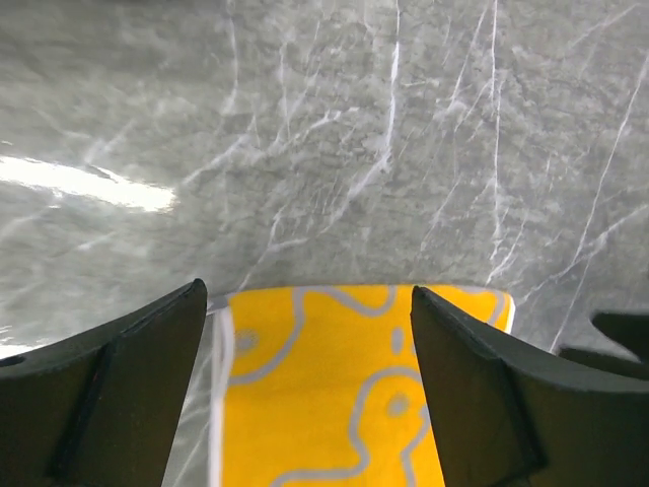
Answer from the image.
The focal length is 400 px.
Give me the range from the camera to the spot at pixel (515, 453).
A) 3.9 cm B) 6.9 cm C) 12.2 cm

B) 6.9 cm

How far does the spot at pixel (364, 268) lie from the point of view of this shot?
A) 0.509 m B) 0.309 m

B) 0.309 m

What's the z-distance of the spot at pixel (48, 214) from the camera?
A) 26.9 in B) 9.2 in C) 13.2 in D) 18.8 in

B) 9.2 in

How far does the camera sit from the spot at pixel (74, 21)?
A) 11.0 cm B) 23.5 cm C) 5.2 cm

B) 23.5 cm

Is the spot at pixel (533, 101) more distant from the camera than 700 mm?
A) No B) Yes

A) No

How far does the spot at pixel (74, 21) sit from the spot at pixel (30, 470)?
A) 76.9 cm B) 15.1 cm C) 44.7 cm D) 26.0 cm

D) 26.0 cm

